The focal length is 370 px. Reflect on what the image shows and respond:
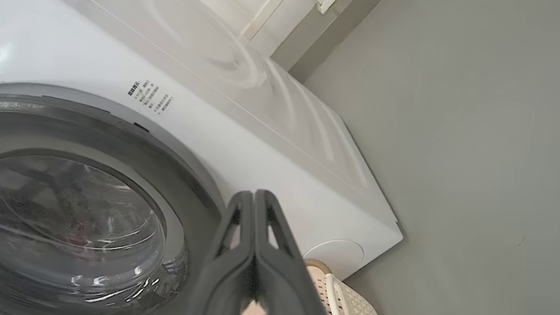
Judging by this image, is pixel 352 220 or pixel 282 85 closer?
pixel 352 220

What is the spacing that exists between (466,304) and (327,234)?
212 millimetres

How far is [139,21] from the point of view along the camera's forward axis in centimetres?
46.2

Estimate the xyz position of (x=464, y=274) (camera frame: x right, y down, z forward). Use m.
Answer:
(0.265, 0.170, 0.543)

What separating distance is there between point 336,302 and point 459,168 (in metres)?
0.332

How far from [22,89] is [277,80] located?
49.6 cm

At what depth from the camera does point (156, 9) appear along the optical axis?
1.765ft

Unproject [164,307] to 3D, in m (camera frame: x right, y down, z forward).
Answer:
(-0.202, 0.263, 0.605)

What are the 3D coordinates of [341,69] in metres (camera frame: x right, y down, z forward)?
(0.187, -0.273, 1.171)

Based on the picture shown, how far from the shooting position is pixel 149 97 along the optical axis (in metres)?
0.423

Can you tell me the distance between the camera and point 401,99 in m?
0.881

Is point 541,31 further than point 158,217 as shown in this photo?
Yes

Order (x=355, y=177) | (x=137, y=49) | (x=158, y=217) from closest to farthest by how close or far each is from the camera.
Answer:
(x=137, y=49)
(x=158, y=217)
(x=355, y=177)

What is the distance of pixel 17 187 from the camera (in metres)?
0.503

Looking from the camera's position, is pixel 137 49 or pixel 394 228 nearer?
pixel 137 49

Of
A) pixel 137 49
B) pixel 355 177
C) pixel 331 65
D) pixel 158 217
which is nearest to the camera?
pixel 137 49

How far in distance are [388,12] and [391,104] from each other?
1.329 feet

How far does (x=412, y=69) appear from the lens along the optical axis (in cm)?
91.5

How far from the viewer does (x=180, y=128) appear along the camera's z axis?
0.452m

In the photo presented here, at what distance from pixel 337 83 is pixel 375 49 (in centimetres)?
14.1

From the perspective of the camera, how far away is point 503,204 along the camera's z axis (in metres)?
0.561

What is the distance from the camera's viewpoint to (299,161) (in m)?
0.525

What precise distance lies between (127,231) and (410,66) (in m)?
0.750
